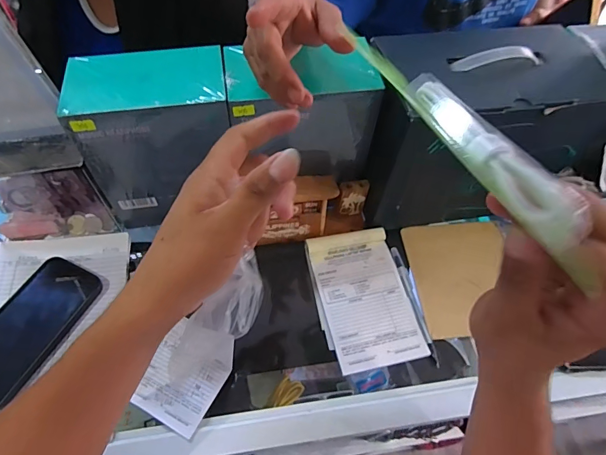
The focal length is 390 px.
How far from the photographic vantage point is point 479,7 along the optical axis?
0.623 meters

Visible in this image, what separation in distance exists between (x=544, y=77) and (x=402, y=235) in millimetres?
238

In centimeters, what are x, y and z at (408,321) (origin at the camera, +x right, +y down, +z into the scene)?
(12.7, 11.3, 47.5)

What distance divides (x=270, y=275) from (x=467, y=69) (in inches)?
19.71

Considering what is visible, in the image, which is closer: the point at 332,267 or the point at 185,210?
the point at 185,210

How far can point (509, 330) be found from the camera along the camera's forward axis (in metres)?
0.234

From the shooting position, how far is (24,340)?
433 millimetres

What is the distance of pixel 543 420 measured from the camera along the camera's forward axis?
28.9 centimetres

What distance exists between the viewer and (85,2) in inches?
23.11

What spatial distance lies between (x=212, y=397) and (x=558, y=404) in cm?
123.5

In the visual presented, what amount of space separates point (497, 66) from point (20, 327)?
1.949 feet

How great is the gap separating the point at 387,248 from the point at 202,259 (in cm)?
32.9

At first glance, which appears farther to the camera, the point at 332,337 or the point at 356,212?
the point at 356,212

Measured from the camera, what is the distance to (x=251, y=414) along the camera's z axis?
41.8 cm

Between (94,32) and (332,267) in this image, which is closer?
(332,267)

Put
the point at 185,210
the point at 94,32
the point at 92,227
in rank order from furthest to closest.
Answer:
1. the point at 94,32
2. the point at 92,227
3. the point at 185,210

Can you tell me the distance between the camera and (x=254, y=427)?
40.9cm

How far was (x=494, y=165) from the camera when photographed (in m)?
0.196

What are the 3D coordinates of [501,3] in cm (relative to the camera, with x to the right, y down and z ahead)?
(30.9, -34.8, 63.1)

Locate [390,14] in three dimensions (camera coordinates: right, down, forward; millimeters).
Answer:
(136, -330, 623)

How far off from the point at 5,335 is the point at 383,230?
0.465 m

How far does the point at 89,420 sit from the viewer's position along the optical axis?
0.899 ft

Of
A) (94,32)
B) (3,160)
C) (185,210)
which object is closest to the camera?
(185,210)
